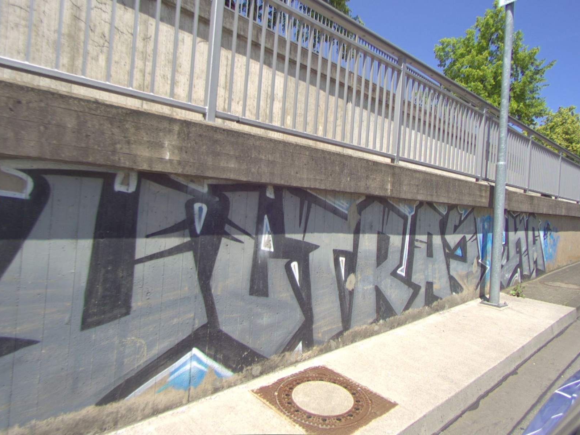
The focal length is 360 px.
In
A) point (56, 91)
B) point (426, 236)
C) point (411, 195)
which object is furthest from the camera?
point (426, 236)

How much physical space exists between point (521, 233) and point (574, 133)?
29541mm

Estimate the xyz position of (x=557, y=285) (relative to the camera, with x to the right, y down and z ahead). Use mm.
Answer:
(4970, 1212, 6898)

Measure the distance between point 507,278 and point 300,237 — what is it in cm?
518

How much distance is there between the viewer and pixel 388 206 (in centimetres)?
398

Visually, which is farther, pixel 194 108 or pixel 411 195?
pixel 411 195

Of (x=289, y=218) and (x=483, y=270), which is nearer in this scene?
(x=289, y=218)

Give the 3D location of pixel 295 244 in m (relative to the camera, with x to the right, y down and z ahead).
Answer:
(0.05, 0.22, 3.11)

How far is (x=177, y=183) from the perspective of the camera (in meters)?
2.35

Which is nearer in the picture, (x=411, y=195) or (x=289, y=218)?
(x=289, y=218)

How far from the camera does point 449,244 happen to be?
16.4 ft

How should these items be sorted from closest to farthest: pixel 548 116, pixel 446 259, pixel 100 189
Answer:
pixel 100 189 → pixel 446 259 → pixel 548 116

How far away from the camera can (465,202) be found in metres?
5.09

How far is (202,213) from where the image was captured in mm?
2488

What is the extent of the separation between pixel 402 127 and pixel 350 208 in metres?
1.35

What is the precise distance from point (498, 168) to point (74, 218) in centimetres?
647

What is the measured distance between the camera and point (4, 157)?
170 centimetres

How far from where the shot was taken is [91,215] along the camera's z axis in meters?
2.01

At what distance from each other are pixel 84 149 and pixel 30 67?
487 mm

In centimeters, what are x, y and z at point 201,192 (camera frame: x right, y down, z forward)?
(-62, -17, 248)

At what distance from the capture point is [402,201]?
13.7 feet

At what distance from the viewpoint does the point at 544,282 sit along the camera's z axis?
7088mm

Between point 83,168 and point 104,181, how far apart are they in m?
0.12
